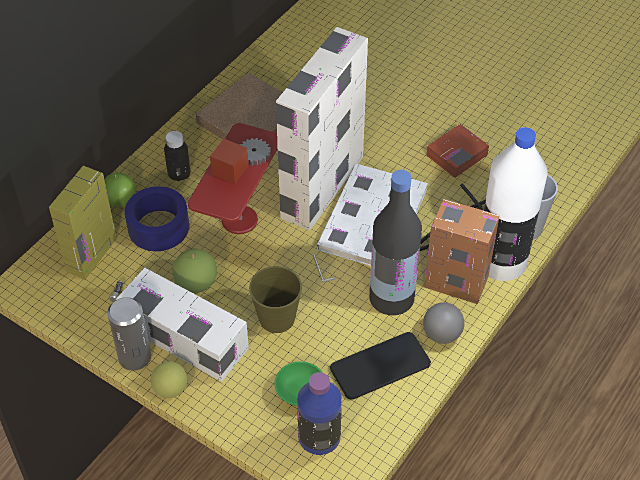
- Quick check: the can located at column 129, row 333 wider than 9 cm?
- No
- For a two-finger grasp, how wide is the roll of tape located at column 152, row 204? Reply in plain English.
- The roll of tape located at column 152, row 204: about 10 cm.
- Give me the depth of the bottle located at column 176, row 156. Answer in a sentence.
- Its depth is about 212 cm.
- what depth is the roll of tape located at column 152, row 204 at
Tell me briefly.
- Maybe 211 cm.
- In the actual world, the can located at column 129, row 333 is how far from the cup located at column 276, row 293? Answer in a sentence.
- The distance is about 27 cm.
